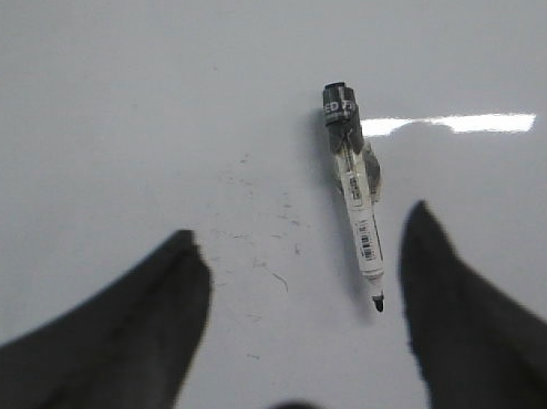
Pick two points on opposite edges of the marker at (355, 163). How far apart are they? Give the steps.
Physical span ≈ 11.6 cm
Edges: (336, 83), (383, 273)
Apparent span = √((383 - 336)² + (273 - 83)²) = 196 px
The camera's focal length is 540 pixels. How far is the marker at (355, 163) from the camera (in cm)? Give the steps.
Distance from the camera = focal length × physical span / apparent span = 540 × 11.6 / 196 = 32.0 cm
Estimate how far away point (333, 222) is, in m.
0.34
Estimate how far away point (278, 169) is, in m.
0.35
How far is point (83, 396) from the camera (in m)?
0.07
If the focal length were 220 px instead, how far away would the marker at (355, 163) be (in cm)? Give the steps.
Distance from the camera = focal length × physical span / apparent span = 220 × 11.6 / 196 = 13.0 cm
